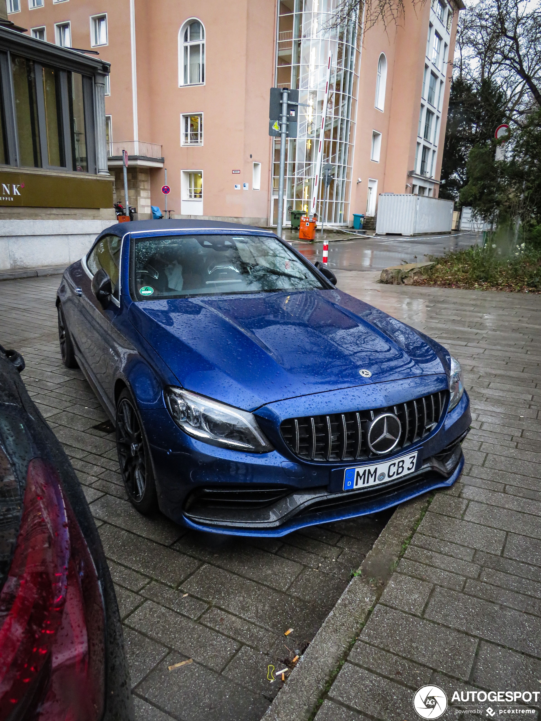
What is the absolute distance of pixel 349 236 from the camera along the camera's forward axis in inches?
1230

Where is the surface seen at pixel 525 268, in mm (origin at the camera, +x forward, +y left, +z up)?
(12086, -5513, 1978)

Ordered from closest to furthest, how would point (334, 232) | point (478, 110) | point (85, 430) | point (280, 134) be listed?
point (85, 430) → point (280, 134) → point (478, 110) → point (334, 232)

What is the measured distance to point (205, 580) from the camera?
257 centimetres

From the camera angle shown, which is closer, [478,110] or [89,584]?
[89,584]

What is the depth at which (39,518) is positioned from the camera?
1.25 metres

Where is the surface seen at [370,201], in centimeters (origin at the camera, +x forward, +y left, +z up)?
(4006, -714, 1141)

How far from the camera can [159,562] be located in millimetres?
2678

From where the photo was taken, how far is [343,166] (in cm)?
3516

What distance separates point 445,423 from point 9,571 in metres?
2.42

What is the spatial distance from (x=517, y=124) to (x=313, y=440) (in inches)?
618

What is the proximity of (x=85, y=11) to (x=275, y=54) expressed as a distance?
11.6 meters

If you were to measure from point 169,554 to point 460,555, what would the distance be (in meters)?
1.41

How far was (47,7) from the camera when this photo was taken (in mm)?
35125

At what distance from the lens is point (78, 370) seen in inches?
218

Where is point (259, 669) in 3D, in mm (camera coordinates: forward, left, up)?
(2102, 42, -1162)

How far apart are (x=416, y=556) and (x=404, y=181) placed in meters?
41.6

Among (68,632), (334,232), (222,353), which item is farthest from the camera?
(334,232)

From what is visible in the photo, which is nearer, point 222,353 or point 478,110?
point 222,353

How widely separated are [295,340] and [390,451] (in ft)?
2.60

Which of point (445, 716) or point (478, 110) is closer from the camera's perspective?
point (445, 716)

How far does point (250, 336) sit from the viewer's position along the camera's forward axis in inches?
121

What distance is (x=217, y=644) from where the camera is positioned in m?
2.20
